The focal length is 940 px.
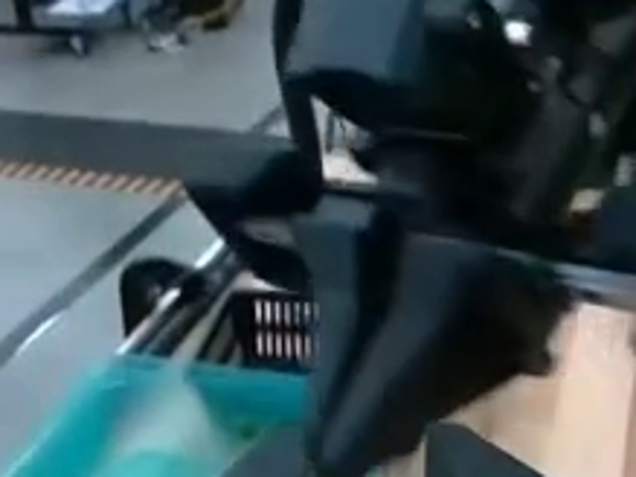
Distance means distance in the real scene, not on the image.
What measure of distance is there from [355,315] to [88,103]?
368.3 cm

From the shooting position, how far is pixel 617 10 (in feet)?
0.990

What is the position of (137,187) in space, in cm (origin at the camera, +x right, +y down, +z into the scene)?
(-58.6, -16.1, 304.9)

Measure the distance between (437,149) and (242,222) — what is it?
8.1cm

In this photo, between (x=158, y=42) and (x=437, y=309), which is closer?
(x=437, y=309)

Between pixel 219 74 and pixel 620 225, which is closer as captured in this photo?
pixel 620 225

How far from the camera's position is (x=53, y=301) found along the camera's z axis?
243.5 centimetres

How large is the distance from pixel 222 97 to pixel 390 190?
351.9cm

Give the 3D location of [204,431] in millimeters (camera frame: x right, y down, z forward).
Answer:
(-70, 119, 572)

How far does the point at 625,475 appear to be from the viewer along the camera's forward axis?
1.786ft

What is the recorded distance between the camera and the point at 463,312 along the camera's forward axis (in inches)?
10.06

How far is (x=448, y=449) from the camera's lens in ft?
0.312

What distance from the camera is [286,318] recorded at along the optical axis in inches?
25.72

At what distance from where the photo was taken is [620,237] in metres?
0.232

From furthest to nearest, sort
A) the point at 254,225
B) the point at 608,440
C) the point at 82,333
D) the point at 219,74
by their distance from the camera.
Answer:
the point at 219,74 > the point at 82,333 > the point at 608,440 > the point at 254,225

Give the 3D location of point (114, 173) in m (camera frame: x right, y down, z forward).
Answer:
(-0.685, -0.216, 3.156)

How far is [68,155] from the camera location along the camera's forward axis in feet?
10.848

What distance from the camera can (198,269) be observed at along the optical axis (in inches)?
29.15

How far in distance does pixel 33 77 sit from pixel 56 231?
151.8 centimetres

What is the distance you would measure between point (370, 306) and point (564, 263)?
0.058 m

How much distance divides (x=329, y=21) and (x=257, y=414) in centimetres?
33.8

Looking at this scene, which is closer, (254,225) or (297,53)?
(297,53)

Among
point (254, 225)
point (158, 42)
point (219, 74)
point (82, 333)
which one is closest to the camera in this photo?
point (254, 225)
